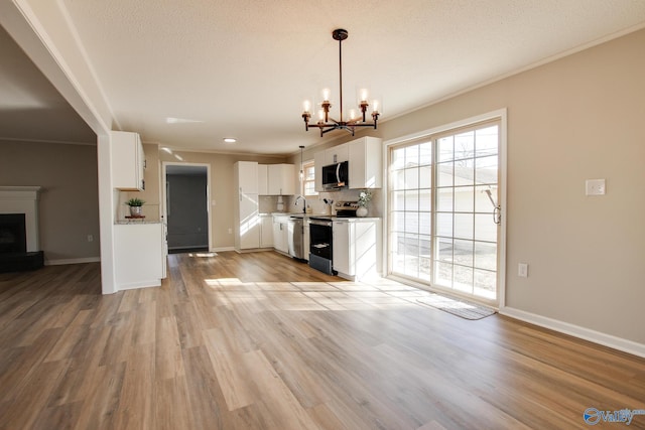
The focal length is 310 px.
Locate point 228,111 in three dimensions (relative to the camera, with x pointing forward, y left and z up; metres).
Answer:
(4.21, 1.27, 1.39)

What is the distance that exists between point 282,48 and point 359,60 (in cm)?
68

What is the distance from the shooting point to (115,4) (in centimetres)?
196

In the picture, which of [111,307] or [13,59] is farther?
[111,307]

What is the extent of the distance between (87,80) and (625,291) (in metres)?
4.67

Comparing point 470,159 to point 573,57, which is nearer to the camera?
point 573,57

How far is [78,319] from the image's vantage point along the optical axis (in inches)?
119

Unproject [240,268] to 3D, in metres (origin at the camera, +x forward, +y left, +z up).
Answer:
(5.36, 1.40, -0.91)

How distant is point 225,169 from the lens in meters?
7.37

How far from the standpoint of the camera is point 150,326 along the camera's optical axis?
2.85 meters

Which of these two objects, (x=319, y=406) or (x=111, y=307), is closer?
(x=319, y=406)

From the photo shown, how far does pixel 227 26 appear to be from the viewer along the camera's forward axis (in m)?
2.22

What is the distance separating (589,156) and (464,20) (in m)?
1.49

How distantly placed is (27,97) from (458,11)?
4.54 m

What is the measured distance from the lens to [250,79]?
3.14 metres

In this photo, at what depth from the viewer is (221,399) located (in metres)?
1.78

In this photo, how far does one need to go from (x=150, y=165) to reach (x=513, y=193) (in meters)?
6.26

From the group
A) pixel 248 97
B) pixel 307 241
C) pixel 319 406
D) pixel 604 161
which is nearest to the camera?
pixel 319 406

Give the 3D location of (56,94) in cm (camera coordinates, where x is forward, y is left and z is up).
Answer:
(353, 299, 136)

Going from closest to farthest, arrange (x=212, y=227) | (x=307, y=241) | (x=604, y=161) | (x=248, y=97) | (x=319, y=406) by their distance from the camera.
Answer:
(x=319, y=406), (x=604, y=161), (x=248, y=97), (x=307, y=241), (x=212, y=227)

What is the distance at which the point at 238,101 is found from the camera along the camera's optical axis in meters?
3.81

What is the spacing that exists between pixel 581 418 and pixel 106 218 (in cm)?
476

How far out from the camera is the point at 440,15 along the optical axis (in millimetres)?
2088
